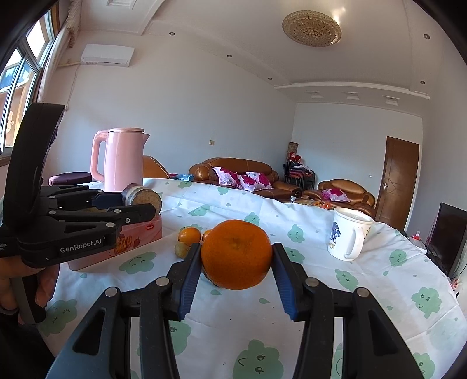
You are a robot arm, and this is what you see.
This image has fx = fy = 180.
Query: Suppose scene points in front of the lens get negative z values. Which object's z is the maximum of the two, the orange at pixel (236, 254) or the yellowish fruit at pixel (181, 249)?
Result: the orange
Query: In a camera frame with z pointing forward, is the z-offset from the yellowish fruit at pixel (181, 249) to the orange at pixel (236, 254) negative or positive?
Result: negative
